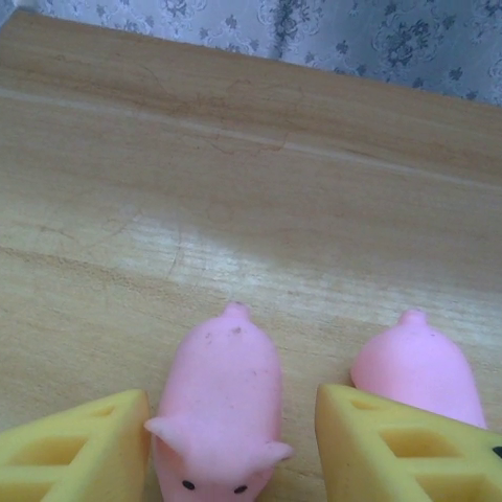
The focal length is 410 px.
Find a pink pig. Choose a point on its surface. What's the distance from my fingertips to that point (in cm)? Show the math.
Where the fingertips would meet: at (233, 406), depth ≈ 9.3 cm
Pink pig: at (219, 449), depth ≈ 7.8 cm
Forward = object depth − fingertip depth = 7.8 − 9.3 = -1.5 cm
Right of the fingertips ≈ -0.3 cm
Down from the fingertips ≈ 0.2 cm
Straight-line distance = √(forward² + right² + down²) = √((-1.5)² + (-0.3)² + 0.2²) = 1.5 cm
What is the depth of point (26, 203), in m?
0.143
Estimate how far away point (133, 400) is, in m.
0.083
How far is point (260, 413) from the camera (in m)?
0.081
